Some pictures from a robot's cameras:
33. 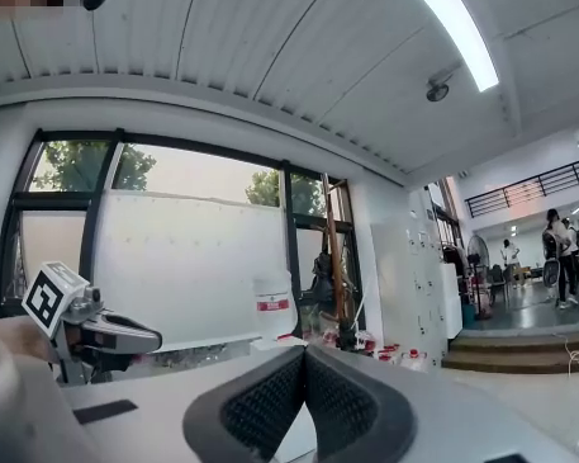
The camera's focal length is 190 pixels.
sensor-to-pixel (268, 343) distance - 1.07 metres.
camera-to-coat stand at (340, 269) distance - 0.79 metres.
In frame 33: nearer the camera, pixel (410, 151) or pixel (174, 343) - Pixel (174, 343).
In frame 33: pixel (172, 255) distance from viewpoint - 1.43 metres.
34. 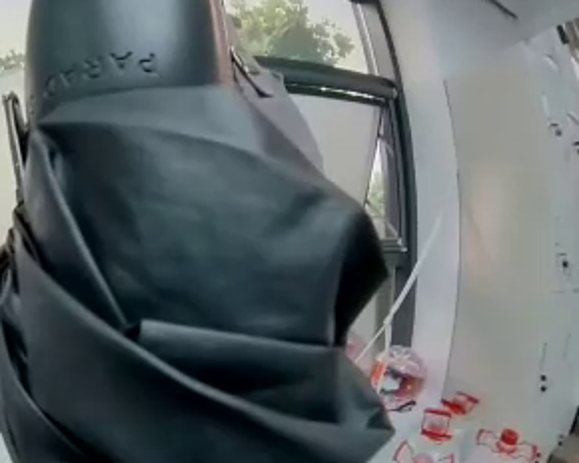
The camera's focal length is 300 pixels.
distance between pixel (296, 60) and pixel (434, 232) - 0.97 metres.
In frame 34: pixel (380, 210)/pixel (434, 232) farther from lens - Pixel (380, 210).
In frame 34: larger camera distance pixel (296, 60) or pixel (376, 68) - Pixel (376, 68).
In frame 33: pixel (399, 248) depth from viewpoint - 1.74 metres.
